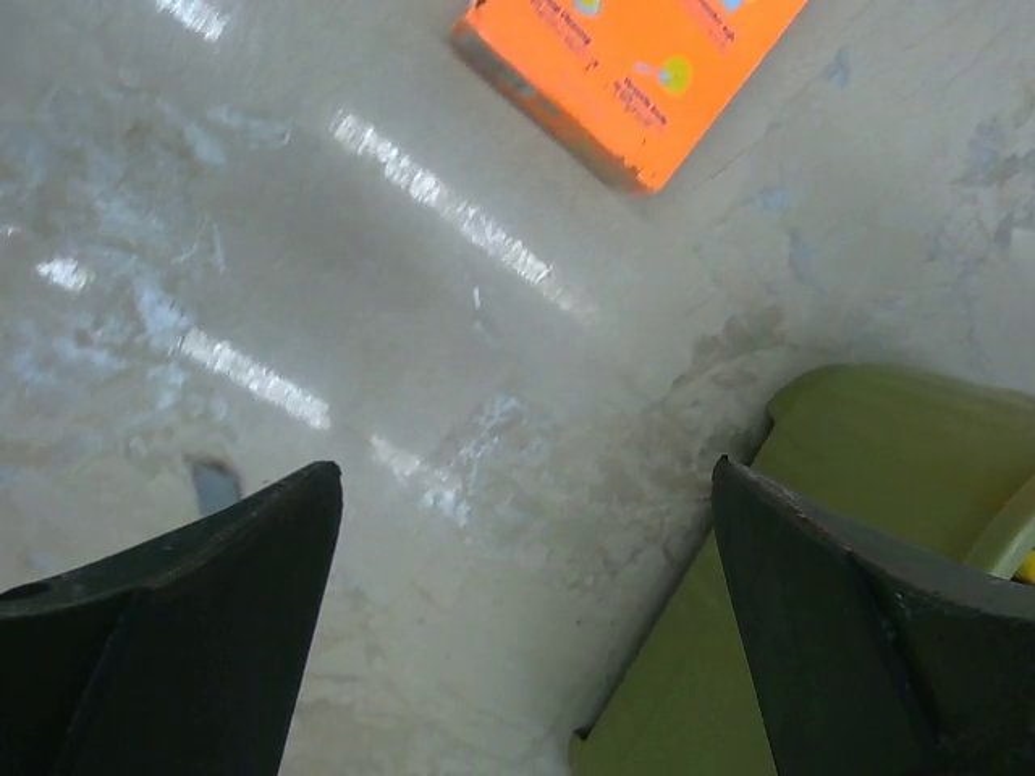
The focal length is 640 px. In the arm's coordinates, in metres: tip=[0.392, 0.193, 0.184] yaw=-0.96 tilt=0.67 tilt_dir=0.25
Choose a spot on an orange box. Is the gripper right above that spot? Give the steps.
Orange box: pixel (626, 80)
Going straight down, the gripper lands at: (431, 347)
Error right in the picture ≈ 0.075 m
Error up in the picture ≈ 0.114 m
Picture right, in the arm's axes = (cos(yaw), sin(yaw)) = (cos(-0.96), sin(-0.96)) = (0.574, -0.819)
Picture up, in the arm's axes = (-sin(yaw), cos(yaw)) = (0.819, 0.574)
Move = error right × picture right + error up × picture up = 0.075 × (0.574, -0.819) + 0.114 × (0.819, 0.574) = (0.136, 0.004) m
New position = tip + move = (0.392, 0.193) + (0.136, 0.004) = (0.528, 0.197) m
Length of the move = √(0.136² + 0.004²) = 0.136 m
Lined up (within 0.02 m)? 0.136 ≥ 0.02, so no
